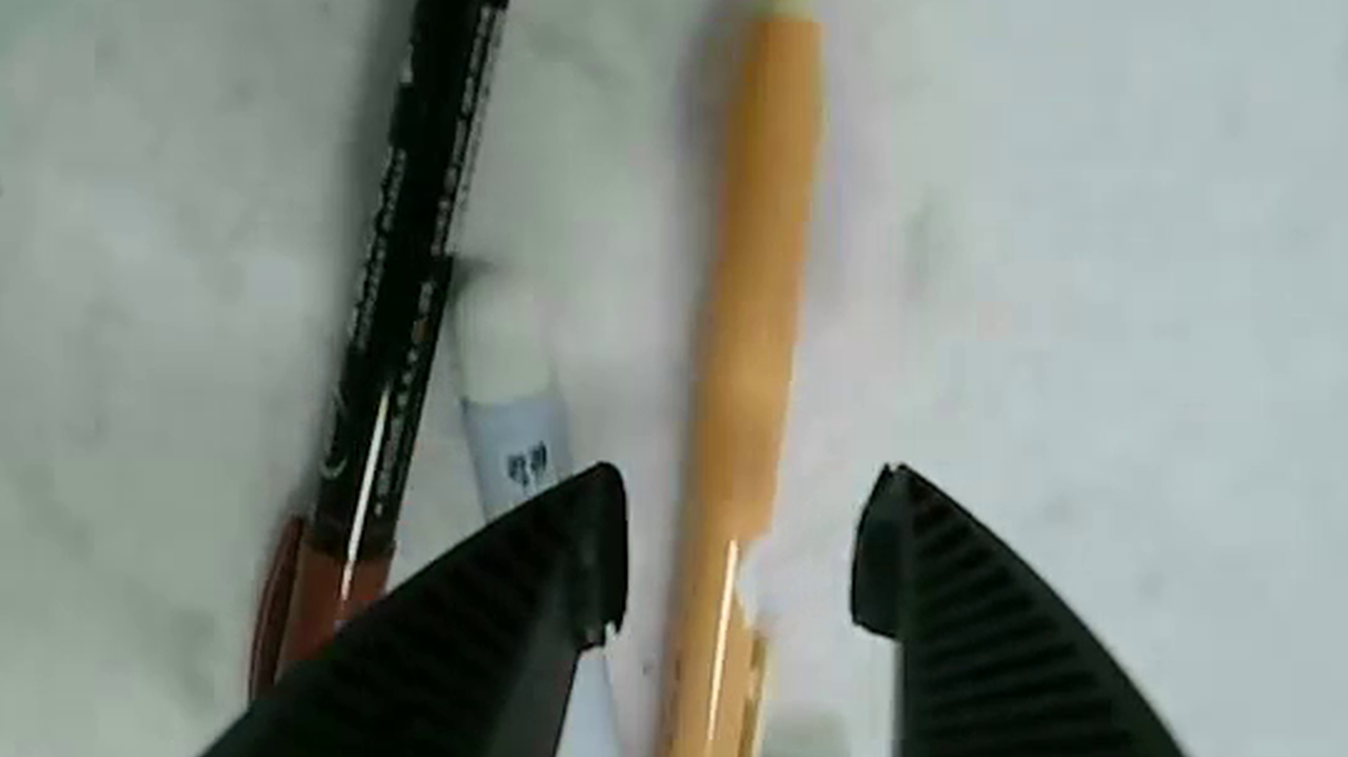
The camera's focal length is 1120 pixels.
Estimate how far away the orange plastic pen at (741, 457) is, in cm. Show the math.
Physical size ≈ 1.2 cm
Edges: (689, 452), (778, 461)
Size in pixels = sqrt((778 - 689)^2 + (461 - 452)^2) = 89 px
Distance = focal length * physical size / size in pixels = 1120 * 1.2 / 89 = 15.1 cm
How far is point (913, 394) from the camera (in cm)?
15.3
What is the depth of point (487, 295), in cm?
14.1
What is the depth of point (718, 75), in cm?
13.8
